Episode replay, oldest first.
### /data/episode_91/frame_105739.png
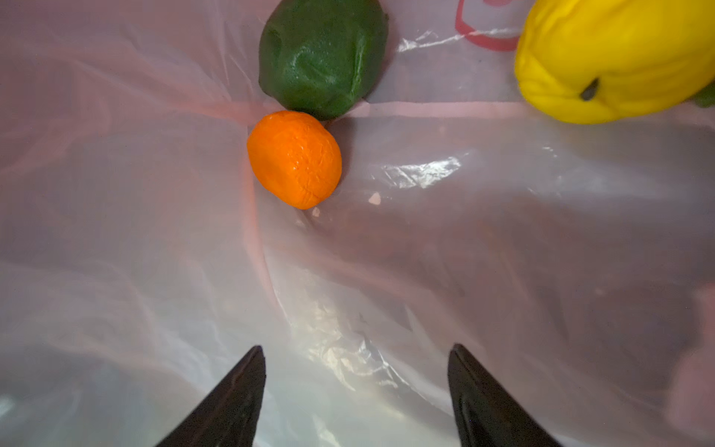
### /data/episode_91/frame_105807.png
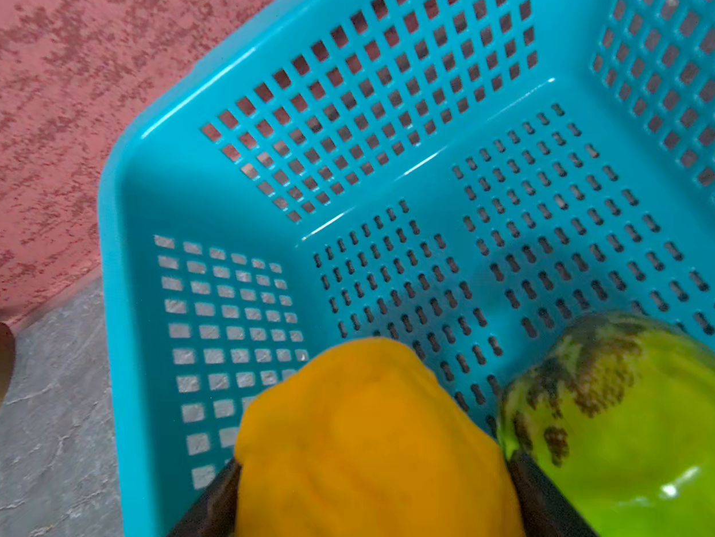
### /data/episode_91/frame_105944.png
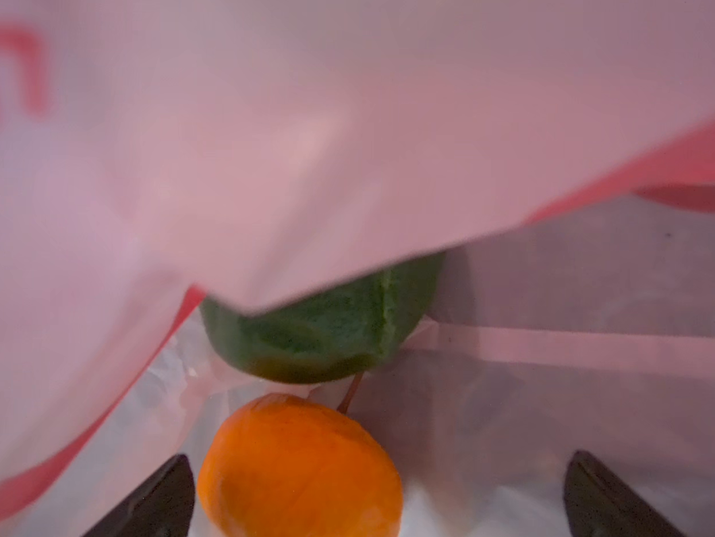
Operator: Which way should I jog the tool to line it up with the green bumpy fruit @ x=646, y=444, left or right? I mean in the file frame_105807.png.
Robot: right
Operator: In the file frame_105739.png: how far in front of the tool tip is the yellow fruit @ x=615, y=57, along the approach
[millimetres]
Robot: 40
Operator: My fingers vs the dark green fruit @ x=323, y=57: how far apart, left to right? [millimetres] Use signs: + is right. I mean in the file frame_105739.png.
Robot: -15
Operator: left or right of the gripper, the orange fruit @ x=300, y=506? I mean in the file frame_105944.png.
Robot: left
